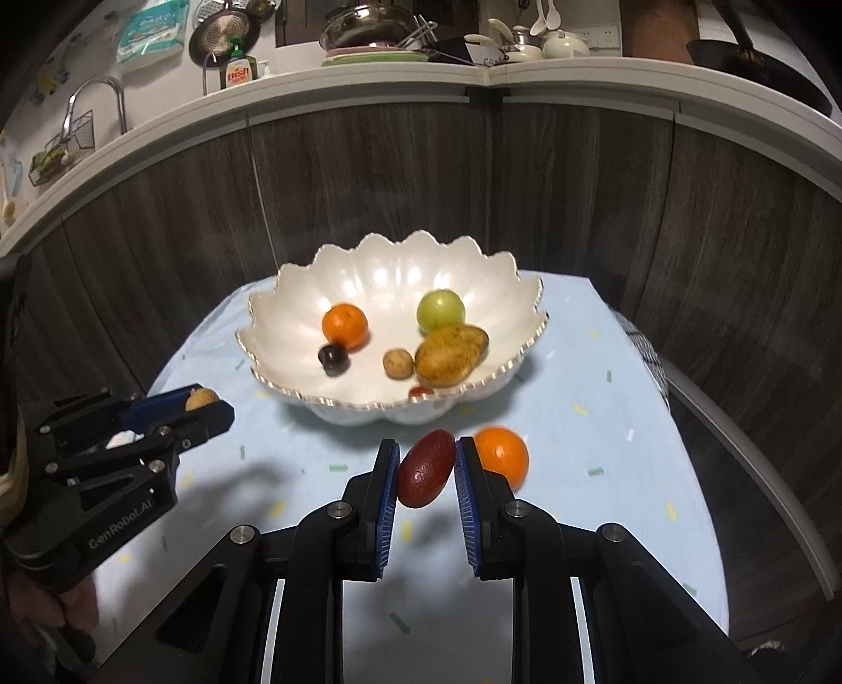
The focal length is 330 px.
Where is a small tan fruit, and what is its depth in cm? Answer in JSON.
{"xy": [399, 364], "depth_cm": 27.3}
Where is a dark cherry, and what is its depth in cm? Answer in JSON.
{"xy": [334, 359], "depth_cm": 28.3}
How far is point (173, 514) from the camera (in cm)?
18.3
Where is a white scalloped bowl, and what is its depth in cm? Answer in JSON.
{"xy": [384, 276], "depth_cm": 38.9}
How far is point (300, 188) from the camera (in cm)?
45.3
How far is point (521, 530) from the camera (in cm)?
7.0
